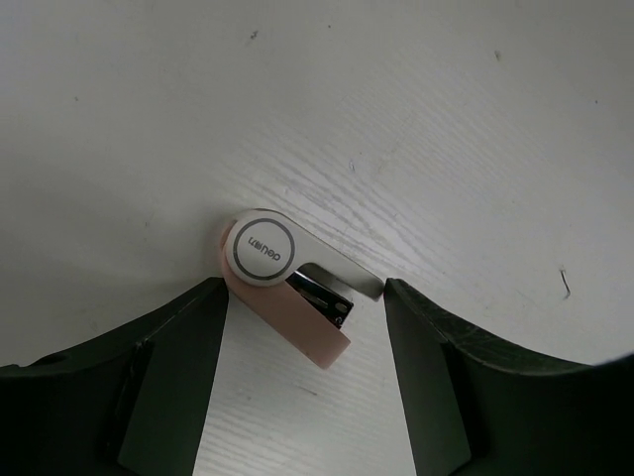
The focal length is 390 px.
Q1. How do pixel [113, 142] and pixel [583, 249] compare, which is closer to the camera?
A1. Pixel [113, 142].

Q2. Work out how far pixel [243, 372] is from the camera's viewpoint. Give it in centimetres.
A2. 15.9cm.

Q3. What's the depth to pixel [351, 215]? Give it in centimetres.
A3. 16.8cm.

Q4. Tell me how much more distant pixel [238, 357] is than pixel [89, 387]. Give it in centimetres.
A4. 9.6cm.

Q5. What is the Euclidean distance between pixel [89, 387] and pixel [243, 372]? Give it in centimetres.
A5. 10.2cm.

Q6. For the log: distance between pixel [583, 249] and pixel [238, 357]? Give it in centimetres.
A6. 19.4cm.

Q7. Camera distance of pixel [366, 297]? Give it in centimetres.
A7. 17.4cm.

